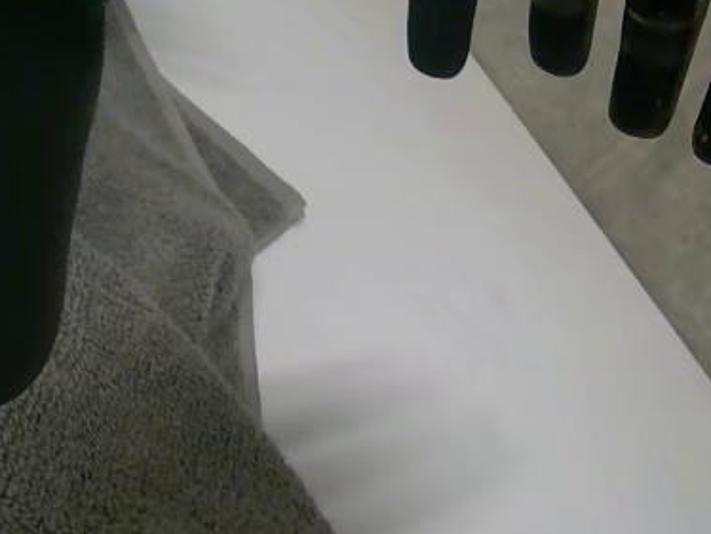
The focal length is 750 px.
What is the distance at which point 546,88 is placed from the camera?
740mm

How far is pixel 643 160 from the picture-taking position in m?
0.677

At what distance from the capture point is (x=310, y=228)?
451 millimetres

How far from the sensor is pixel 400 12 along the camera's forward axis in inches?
29.50

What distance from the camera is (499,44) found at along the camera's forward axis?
0.776 m

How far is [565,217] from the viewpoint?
66.8 cm

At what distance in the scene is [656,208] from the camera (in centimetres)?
67.1

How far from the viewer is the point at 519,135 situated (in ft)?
2.397

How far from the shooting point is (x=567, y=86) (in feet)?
2.381
